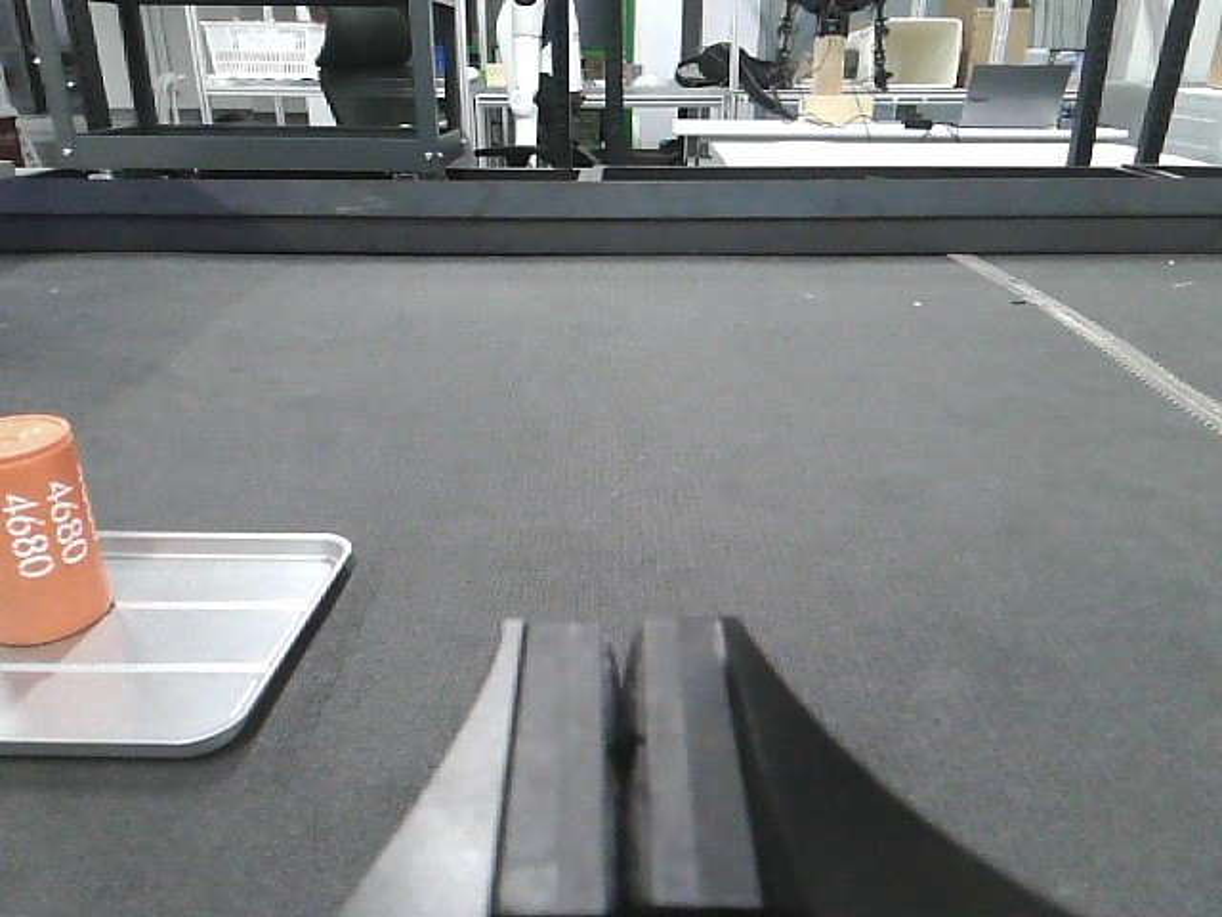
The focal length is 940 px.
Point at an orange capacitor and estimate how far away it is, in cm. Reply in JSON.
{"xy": [52, 568], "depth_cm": 36.7}
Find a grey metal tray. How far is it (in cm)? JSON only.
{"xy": [167, 677], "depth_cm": 35.3}
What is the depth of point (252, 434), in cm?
57.4
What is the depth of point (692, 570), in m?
0.43
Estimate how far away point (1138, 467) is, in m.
0.53
